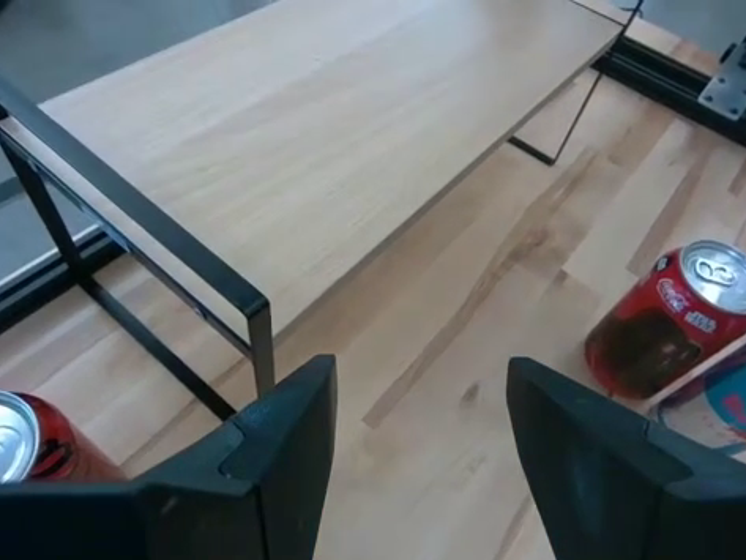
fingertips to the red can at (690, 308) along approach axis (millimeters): 178
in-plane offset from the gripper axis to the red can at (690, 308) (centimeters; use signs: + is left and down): (-17.2, 5.6)
